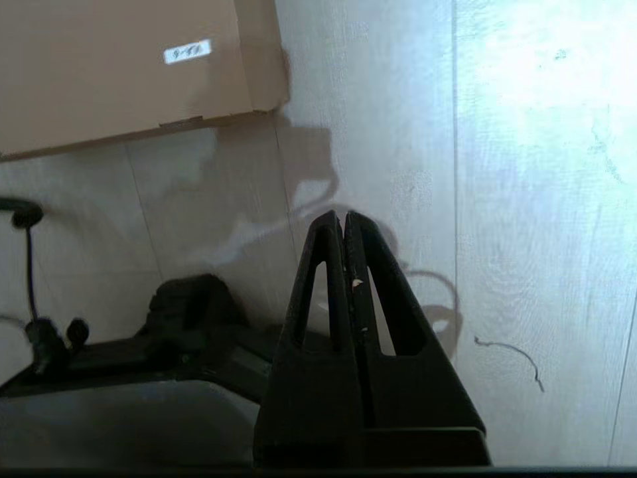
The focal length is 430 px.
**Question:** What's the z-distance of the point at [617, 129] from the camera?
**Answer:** ~49.1cm

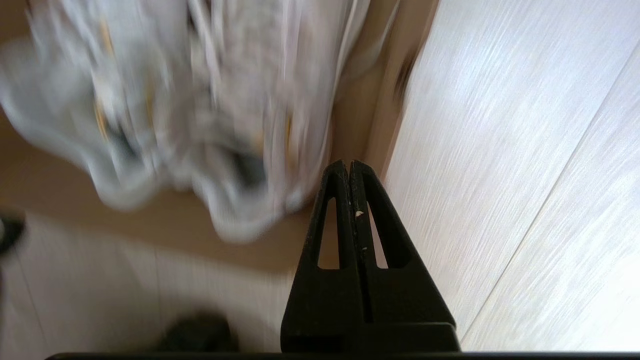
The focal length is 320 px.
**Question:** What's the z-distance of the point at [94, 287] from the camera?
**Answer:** ~47.0cm

